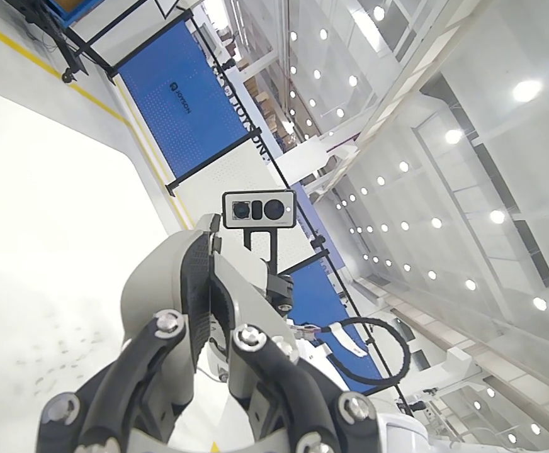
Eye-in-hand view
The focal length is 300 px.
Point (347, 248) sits 7.17 m from the camera.
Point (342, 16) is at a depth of 4.95 m.
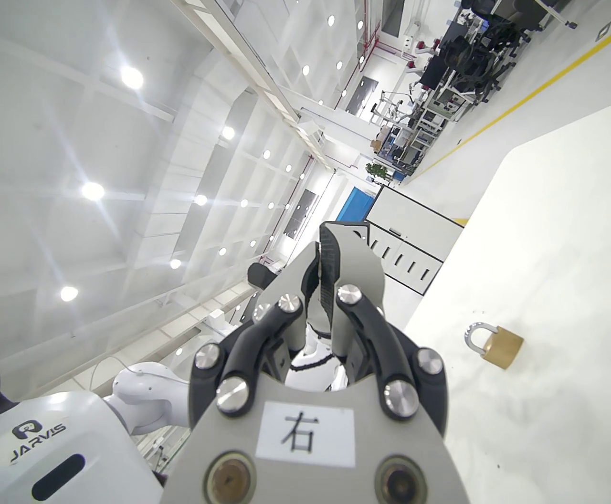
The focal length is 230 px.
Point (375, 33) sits 5.82 m from the camera.
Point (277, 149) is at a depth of 5.46 m.
